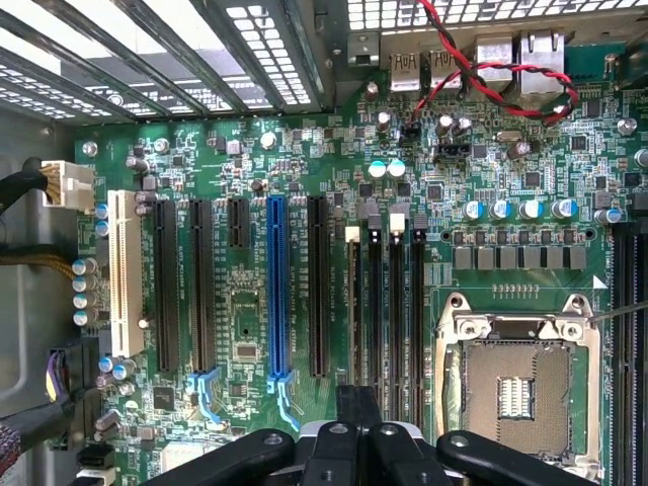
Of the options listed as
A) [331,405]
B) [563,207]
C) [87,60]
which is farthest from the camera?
[331,405]

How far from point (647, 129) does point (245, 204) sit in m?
0.20

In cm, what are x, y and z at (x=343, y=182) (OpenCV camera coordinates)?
(1.0, -3.3, 20.3)

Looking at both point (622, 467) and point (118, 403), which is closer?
point (622, 467)

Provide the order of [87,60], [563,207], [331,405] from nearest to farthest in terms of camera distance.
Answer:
[87,60] < [563,207] < [331,405]

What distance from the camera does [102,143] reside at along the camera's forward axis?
0.22 metres

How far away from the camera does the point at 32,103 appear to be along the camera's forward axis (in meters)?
0.18

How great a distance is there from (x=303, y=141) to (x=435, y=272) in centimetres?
9.5

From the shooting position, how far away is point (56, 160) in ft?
0.70

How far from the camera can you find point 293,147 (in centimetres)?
20.5

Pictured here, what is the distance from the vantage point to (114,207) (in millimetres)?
202

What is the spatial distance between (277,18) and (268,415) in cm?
18.3

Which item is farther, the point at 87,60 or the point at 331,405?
the point at 331,405

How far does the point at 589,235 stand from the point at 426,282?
0.08 metres

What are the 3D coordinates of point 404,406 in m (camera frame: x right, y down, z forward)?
(0.041, 0.080, 0.200)

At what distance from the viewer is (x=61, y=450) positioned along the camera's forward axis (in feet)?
0.65

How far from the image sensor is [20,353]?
0.19 metres

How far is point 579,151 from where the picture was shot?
0.617ft

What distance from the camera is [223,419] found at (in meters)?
0.21

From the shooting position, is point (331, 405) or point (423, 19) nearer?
point (423, 19)

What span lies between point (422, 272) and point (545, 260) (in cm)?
5.7

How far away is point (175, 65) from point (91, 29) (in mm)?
32

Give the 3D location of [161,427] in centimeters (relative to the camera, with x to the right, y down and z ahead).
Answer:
(-8.9, 10.0, 21.8)
